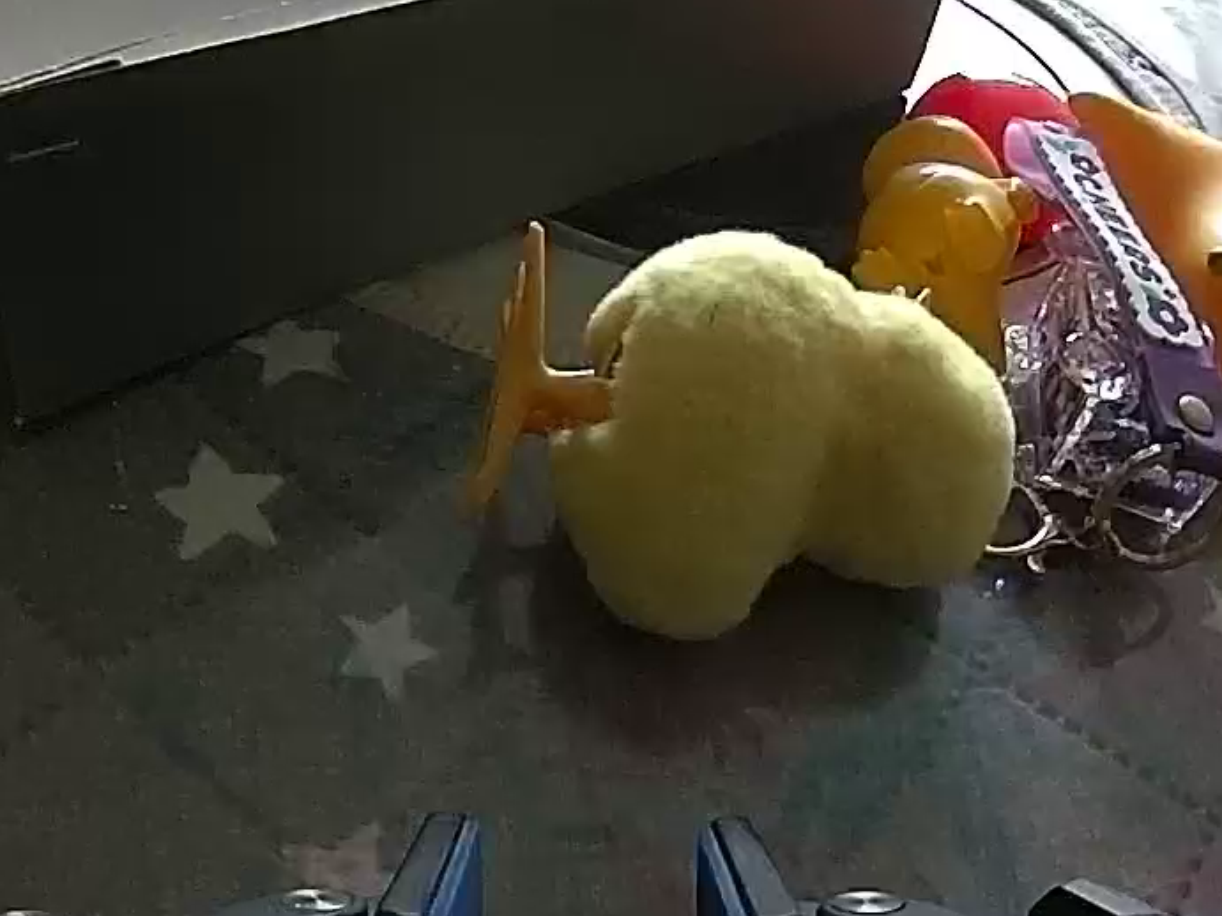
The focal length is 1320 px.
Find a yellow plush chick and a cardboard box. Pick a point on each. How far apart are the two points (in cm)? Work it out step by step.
Yellow plush chick: pixel (761, 414), depth ≈ 19.6 cm
Cardboard box: pixel (183, 39), depth ≈ 20.1 cm
Offset in the image plane ≈ 11.3 cm
Depth offset = 20.1 − 19.6 = 0.5 cm
Distance = √(offset in the image plane² + depth offset²) = √(11.3² + 0.5²) = 11.3 cm
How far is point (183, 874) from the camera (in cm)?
18.2
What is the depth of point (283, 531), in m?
0.228
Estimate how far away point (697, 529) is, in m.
0.201
